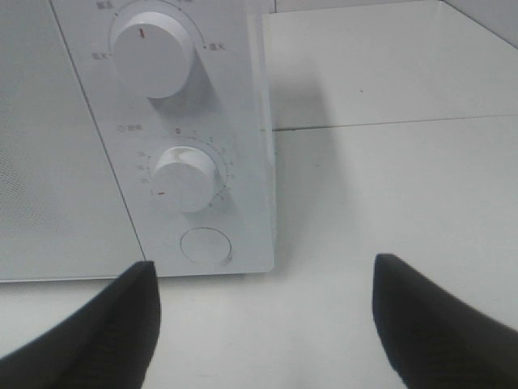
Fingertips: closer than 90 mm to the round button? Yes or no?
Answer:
no
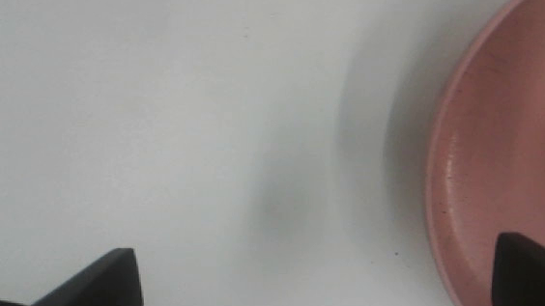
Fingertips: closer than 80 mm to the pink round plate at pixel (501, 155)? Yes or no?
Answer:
no
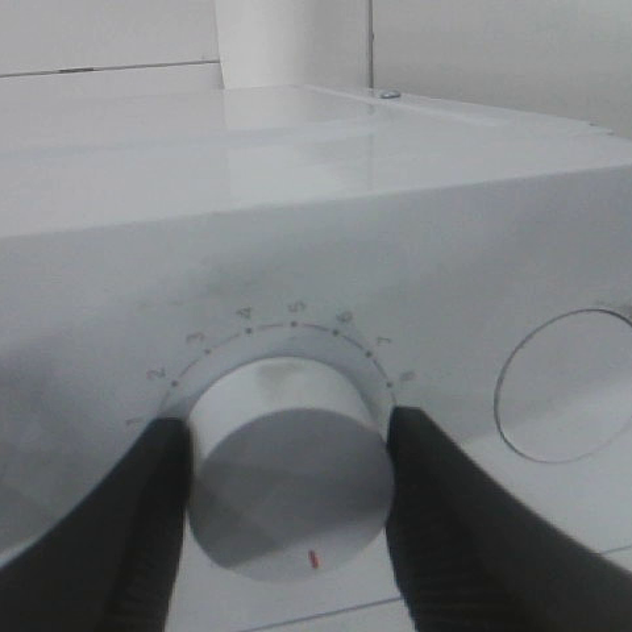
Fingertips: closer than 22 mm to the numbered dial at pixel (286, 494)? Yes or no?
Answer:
yes
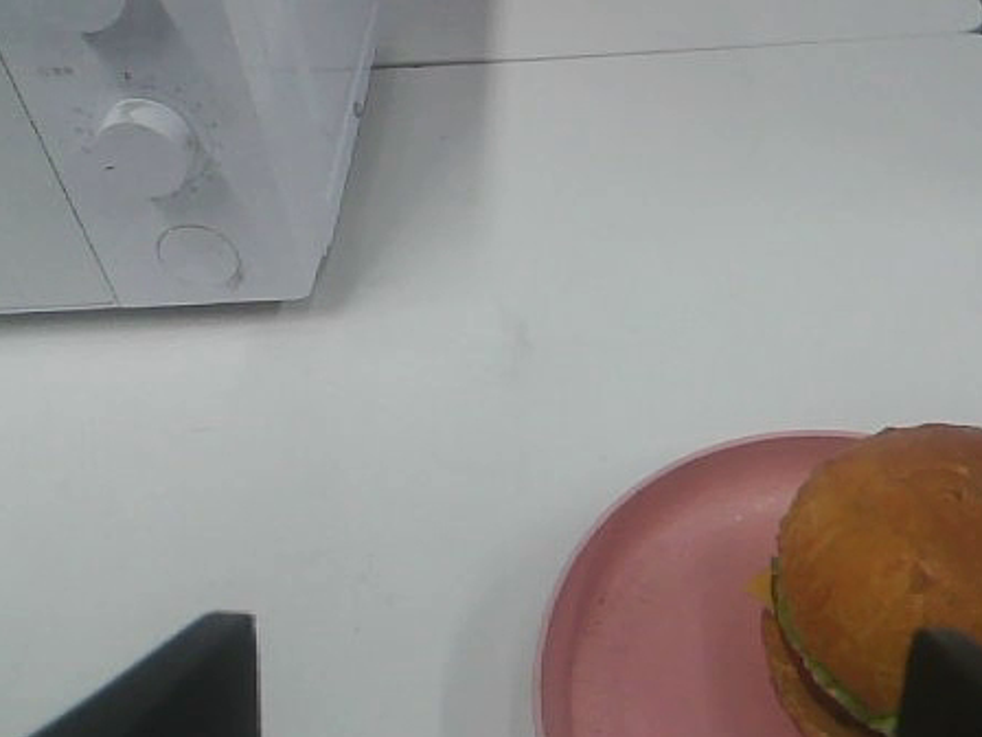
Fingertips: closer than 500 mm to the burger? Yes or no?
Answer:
yes
